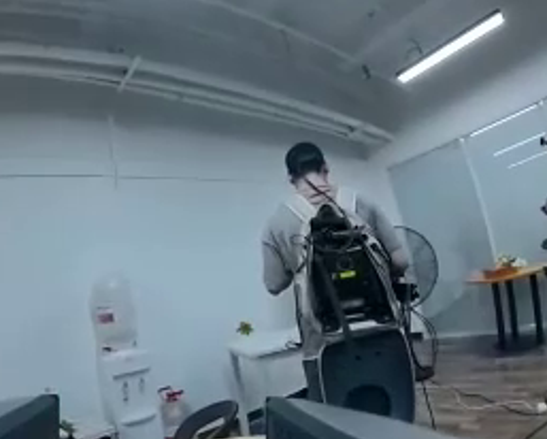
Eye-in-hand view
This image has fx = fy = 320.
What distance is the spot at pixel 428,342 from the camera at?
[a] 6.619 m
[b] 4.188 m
[b] 4.188 m
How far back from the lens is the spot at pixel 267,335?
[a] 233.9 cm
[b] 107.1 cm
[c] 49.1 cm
[a] 233.9 cm
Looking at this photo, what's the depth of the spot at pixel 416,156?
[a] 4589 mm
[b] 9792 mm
[a] 4589 mm
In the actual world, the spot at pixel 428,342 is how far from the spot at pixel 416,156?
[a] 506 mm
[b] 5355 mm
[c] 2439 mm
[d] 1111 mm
[c] 2439 mm
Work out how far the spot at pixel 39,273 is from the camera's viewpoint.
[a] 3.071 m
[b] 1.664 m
[b] 1.664 m
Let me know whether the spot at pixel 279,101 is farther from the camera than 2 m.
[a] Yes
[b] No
[a] Yes
